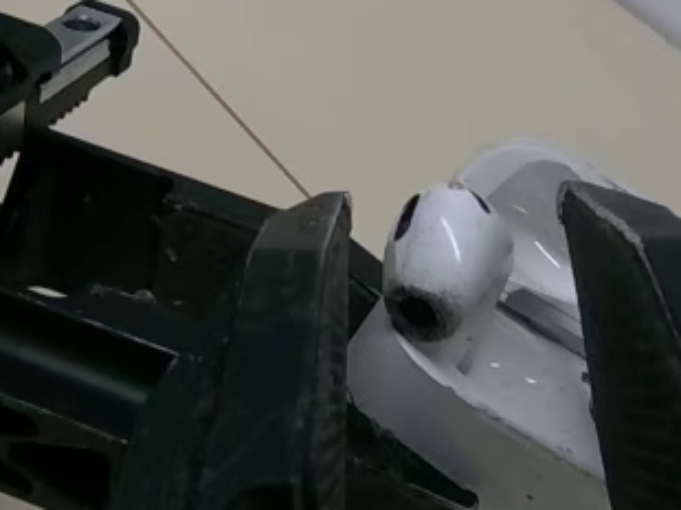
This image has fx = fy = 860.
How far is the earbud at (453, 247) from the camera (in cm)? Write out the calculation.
Actual size ≈ 1.9 cm
Edge pixels: (408, 337), (479, 196)
Apparent size = sqrt((479 - 408)^2 + (337 - 196)^2) = 158 px
Distance = focal length * actual size / apparent size = 860 * 1.9 / 158 = 10.3 cm
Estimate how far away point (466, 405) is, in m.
0.09
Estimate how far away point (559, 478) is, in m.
0.09
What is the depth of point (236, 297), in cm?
7.4
